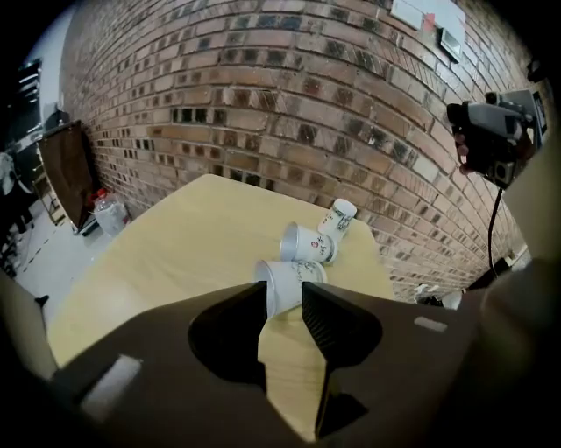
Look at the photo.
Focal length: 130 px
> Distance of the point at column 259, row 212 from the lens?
33.4 cm
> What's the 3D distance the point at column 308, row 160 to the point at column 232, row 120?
25.1 cm
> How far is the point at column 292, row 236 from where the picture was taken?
23.7 cm
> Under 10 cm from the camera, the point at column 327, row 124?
no
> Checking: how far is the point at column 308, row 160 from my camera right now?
35.5 cm
